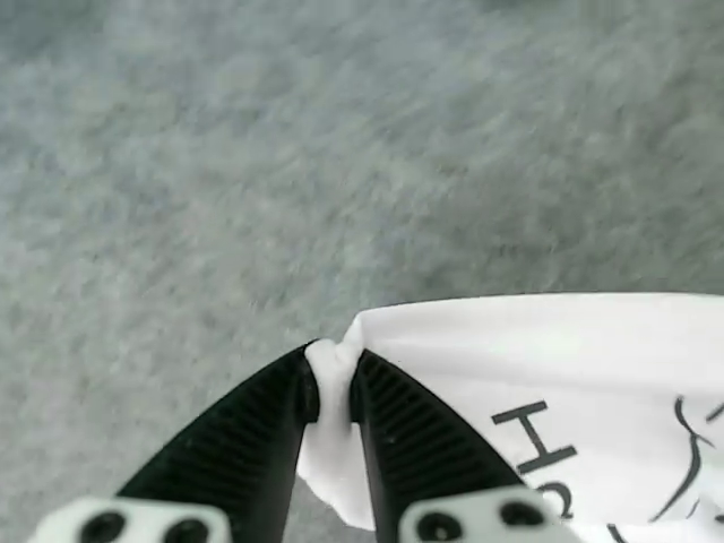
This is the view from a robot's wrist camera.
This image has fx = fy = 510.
- depth from camera for the surface at [62, 402]
Report lengths in m.
- 0.181 m.
- If I'm looking through this camera, how far away is the surface at [697, 59], in m?
- 0.134 m.
- What's the depth of the surface at [224, 160] in this frame, in m?
- 0.149 m.
- The surface at [378, 446] further away than the surface at [678, 65]?
- No.
- Straight-line distance, the surface at [697, 59] to the surface at [62, 402], in m?
- 0.222 m.
- How far back from the lens is the surface at [319, 359], in m?
- 0.123 m.
